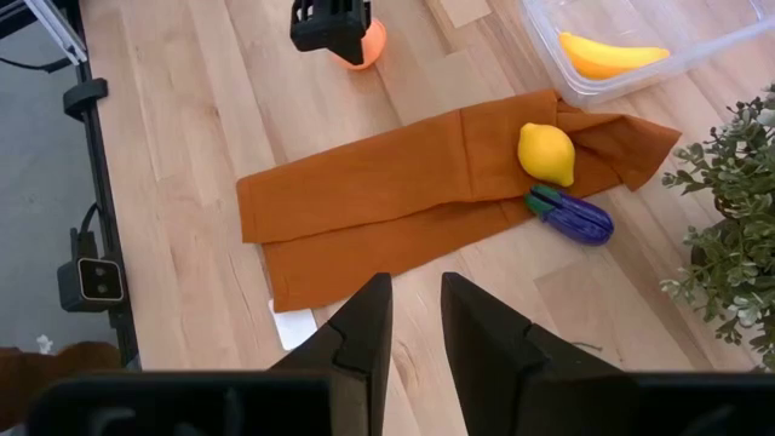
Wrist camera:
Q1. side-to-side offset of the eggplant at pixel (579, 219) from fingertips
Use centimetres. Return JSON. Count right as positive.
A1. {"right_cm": 15.0}

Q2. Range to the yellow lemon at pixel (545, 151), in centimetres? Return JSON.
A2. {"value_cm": 33.0}

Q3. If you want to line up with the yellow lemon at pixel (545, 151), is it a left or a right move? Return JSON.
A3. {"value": "right"}

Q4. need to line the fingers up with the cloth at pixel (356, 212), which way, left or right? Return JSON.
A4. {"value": "left"}

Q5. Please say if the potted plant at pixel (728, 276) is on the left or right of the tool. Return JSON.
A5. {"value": "right"}

